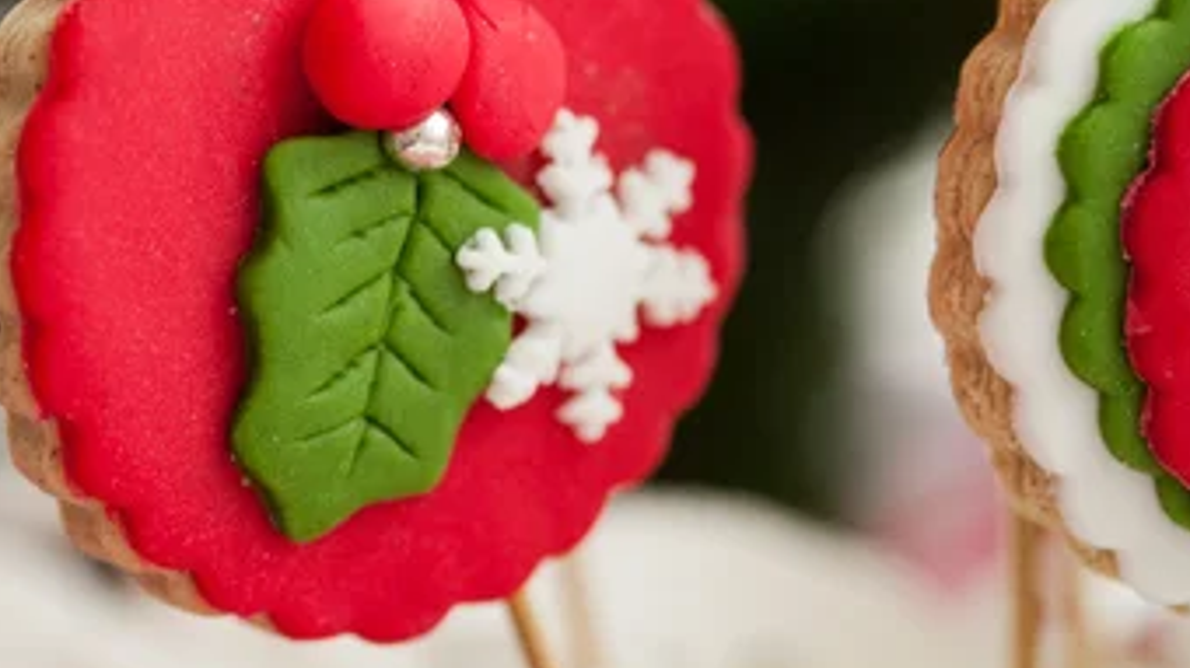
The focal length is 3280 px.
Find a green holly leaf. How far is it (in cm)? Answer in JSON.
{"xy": [365, 327], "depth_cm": 25.6}
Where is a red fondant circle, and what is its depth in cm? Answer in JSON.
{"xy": [243, 92], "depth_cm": 25.1}
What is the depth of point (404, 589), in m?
0.264
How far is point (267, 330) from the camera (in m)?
0.251
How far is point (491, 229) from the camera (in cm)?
26.1
